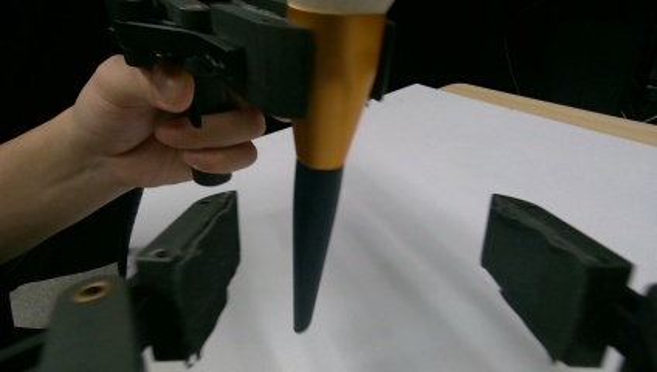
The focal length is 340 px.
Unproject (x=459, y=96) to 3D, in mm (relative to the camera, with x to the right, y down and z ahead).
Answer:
(207, -140, 530)

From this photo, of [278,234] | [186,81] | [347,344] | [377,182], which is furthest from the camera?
[377,182]

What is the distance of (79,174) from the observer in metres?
0.221

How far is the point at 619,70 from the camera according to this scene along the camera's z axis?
1.071m

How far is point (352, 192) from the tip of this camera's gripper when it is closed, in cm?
24.3

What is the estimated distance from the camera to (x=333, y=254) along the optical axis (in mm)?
283

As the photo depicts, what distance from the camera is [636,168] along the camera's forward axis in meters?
0.310

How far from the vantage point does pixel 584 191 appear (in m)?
0.295

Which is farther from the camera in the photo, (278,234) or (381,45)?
(278,234)

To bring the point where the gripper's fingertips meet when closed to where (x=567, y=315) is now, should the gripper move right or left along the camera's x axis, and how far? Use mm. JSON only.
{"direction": "right", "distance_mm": 43}

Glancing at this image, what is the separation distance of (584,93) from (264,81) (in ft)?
4.749

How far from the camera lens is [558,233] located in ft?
0.259

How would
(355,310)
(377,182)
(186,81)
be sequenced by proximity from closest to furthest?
(186,81) → (355,310) → (377,182)

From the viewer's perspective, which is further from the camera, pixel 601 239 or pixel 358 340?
pixel 601 239

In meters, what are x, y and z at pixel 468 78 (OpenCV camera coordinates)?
(0.531, -0.406, 1.266)

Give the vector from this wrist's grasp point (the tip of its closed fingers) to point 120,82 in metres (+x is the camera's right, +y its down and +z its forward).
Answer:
(-0.105, -0.054, 0.042)

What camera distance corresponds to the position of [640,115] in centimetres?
129.9

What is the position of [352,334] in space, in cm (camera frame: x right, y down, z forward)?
(1.6, 9.6, 21.8)

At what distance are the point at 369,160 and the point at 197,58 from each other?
0.318 meters

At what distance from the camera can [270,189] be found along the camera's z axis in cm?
38.9

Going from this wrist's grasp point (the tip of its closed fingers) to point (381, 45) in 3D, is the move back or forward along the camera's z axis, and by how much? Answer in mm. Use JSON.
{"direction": "back", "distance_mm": 21}

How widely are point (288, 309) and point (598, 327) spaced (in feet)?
0.665

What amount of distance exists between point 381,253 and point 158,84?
8.07 inches

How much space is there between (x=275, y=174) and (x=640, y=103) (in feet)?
5.205

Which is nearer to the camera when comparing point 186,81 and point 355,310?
point 186,81

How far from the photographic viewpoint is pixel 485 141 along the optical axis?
0.398 m

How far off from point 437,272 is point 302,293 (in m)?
0.145
